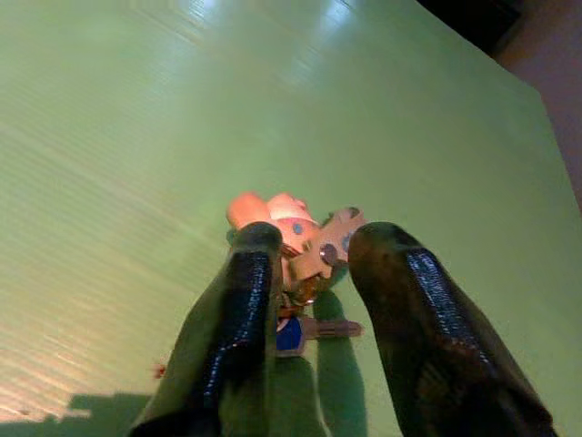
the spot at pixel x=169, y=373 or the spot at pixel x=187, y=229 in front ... the spot at pixel x=169, y=373
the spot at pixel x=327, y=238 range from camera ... 13cm
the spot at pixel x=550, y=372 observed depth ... 17cm
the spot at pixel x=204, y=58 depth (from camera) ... 19cm
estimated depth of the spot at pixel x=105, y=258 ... 11cm
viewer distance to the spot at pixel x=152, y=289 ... 11cm
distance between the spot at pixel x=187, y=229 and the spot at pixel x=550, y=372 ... 18cm
